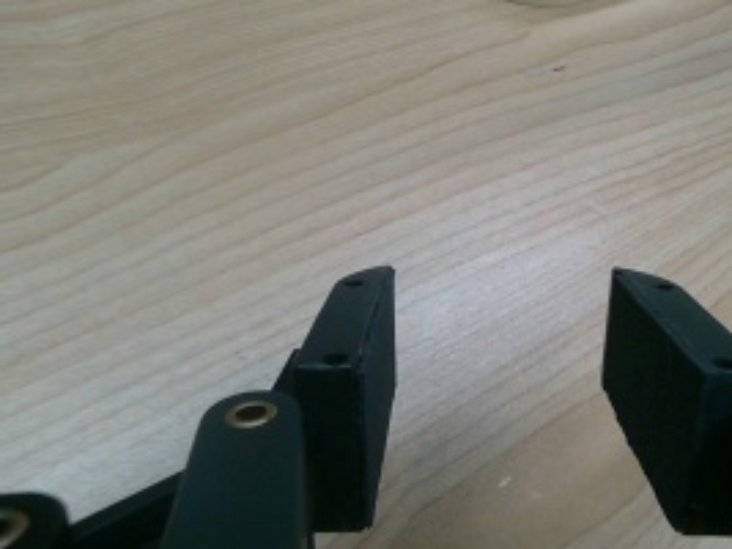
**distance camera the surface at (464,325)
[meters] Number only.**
0.144

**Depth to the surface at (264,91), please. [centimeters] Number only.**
18.5

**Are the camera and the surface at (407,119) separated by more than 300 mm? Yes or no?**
No.

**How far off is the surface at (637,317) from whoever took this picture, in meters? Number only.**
0.084

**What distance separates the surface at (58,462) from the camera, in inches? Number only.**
4.8

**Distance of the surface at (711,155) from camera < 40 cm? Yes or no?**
Yes.

